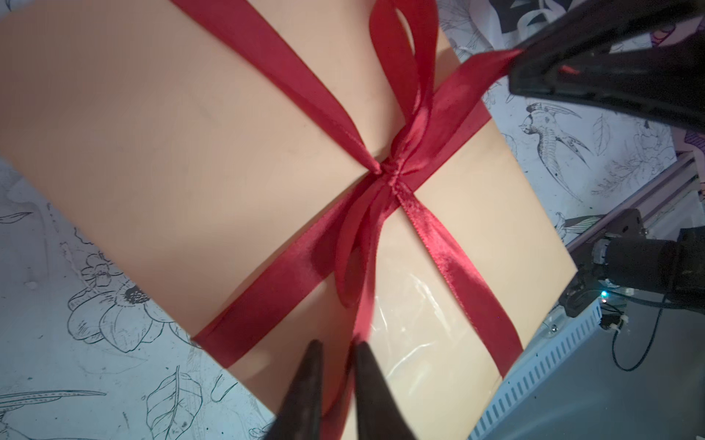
How far back from the lens is pixel x=577, y=285? Roughly is fine. Tell me briefly.

Its depth is about 13 inches.

How much farther off is pixel x=263, y=285 than pixel x=288, y=399? Roughly is fine. Tell me briefly.

Approximately 1 inch.

Say which is more distant from the camera: pixel x=138, y=103 or pixel x=380, y=90. Tell me briefly.

Pixel x=380, y=90.

How far are pixel x=577, y=285 and pixel x=397, y=102 from each other? Roughly is fine. Tell me briefly.

Around 16 inches, point to point.

Distance from pixel x=460, y=356 to pixel x=288, y=399? Roughly is fine. Tell me briefly.

I get 4 inches.

depth of pixel x=397, y=102
Roughly is fine. Tell me briefly.

Estimated at 4 inches.

Tell me how far into the scene pixel x=460, y=356 sits, measured from the camera. Roughly is fine. Tell me briefly.

It's about 5 inches away.

How far do you reckon pixel x=263, y=285 is from pixel x=380, y=90? Roughly is fine. Tell me briefly.

roughly 4 inches

